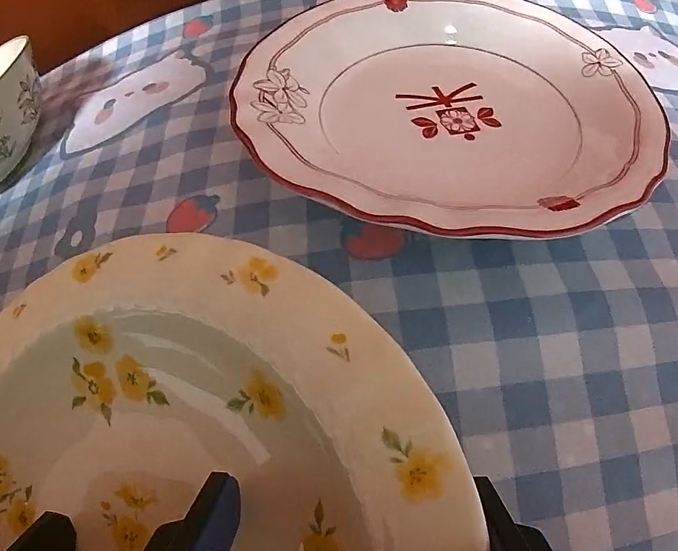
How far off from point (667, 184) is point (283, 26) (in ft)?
0.63

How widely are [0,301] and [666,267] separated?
11.97 inches

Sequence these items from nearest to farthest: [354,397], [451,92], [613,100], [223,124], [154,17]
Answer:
[354,397]
[613,100]
[451,92]
[223,124]
[154,17]

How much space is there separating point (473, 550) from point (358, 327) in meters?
0.06

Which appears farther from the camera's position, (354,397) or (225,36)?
(225,36)

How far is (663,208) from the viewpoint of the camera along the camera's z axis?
0.16 metres

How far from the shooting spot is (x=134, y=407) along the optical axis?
0.13 metres

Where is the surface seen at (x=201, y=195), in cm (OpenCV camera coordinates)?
(-5.9, -3.6, 18.7)

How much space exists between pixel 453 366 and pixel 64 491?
13.9 cm

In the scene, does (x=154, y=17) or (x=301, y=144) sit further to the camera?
(x=154, y=17)

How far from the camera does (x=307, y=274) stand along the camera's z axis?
11.5cm

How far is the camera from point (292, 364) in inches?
4.07

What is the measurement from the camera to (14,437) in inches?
4.76

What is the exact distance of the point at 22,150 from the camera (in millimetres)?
221

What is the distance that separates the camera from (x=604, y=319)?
13.5 cm

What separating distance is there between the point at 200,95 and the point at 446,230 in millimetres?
178

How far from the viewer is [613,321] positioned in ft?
0.44

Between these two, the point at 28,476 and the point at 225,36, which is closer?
the point at 28,476

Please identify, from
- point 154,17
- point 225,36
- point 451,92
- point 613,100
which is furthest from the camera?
point 154,17

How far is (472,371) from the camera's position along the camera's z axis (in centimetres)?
13.2

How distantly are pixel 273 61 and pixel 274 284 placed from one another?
0.12m

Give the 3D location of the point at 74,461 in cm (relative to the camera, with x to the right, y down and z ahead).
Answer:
(-9.2, 5.9, 12.3)

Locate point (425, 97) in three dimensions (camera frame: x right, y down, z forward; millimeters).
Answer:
(38, -83, 191)
